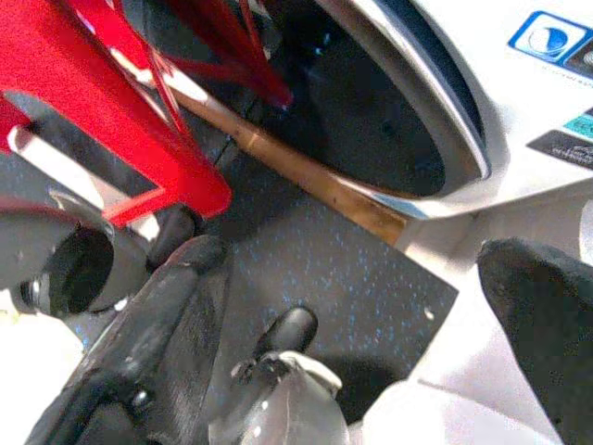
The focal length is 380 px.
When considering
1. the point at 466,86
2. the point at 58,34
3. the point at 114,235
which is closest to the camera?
the point at 466,86

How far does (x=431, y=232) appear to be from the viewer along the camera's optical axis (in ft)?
2.497

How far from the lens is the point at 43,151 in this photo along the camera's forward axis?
0.674m

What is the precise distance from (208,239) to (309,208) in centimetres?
55.6

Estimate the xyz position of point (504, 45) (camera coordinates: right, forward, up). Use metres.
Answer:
(0.091, 0.163, 0.075)

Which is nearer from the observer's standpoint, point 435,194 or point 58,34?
point 58,34

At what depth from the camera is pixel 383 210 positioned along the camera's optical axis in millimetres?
691

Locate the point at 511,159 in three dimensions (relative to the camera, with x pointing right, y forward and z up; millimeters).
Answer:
(145, 251, 40)

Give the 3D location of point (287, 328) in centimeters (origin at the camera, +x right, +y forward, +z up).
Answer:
(-1.4, 59.6, -17.4)

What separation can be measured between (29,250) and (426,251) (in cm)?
67.4

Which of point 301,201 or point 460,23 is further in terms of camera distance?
point 301,201

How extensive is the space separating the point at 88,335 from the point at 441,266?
0.668 meters

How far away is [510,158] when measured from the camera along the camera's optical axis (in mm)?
250

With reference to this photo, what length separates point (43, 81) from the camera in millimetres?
294

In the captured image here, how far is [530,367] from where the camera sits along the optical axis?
0.081 meters

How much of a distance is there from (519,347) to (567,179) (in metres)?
0.213

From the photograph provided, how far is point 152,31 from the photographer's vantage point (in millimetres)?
480

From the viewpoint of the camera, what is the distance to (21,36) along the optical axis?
0.858 feet

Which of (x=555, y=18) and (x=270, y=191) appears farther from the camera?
(x=270, y=191)

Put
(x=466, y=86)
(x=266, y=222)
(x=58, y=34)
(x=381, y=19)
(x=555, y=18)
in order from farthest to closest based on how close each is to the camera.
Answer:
(x=266, y=222), (x=58, y=34), (x=466, y=86), (x=381, y=19), (x=555, y=18)

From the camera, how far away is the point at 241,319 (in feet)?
2.082

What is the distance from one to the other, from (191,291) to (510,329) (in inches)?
2.90

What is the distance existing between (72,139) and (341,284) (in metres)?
0.540
